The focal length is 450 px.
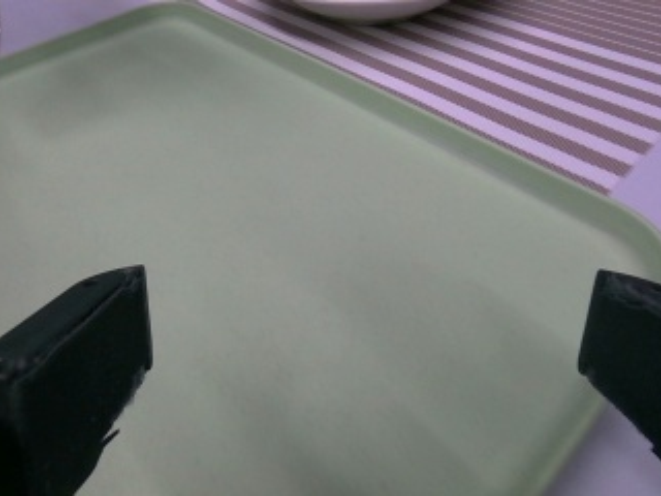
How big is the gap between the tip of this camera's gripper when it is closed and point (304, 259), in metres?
0.071

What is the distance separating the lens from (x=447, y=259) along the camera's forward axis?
17.7 centimetres

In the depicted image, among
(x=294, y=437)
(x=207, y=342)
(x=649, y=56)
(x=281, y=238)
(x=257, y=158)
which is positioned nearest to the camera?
(x=294, y=437)

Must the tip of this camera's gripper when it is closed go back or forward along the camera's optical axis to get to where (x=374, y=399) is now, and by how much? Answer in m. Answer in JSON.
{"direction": "forward", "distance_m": 0.030}

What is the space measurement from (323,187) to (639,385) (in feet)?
0.498

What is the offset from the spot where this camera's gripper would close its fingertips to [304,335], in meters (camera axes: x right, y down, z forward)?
(-0.015, 0.025, 0.046)

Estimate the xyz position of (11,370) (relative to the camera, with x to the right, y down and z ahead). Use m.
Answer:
(-0.039, 0.015, 0.053)

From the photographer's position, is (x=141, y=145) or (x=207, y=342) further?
(x=141, y=145)

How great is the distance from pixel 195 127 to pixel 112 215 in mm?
72

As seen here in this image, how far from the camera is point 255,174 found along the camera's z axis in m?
0.217

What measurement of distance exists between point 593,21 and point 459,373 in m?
0.288

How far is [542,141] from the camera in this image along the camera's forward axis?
227mm

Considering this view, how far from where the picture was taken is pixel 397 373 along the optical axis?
0.148m

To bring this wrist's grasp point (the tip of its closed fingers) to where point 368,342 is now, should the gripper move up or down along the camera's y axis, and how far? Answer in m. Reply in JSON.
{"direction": "down", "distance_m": 0.026}

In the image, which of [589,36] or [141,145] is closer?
[141,145]

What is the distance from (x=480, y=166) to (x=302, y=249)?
0.302 ft

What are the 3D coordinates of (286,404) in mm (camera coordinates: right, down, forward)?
(-14, 50, 143)

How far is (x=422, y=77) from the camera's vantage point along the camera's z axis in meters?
0.272

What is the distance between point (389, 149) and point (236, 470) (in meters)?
0.157

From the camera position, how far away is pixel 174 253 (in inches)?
7.38

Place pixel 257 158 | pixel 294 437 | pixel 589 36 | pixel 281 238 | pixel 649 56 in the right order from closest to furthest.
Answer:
pixel 294 437 → pixel 281 238 → pixel 257 158 → pixel 649 56 → pixel 589 36

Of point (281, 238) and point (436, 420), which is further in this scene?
point (281, 238)

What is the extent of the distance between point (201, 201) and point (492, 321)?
0.135 metres

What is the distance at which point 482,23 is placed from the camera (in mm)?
316

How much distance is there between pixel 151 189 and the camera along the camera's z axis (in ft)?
0.706

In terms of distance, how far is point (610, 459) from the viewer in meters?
0.131

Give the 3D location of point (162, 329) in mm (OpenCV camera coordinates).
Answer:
(-62, 30, 163)
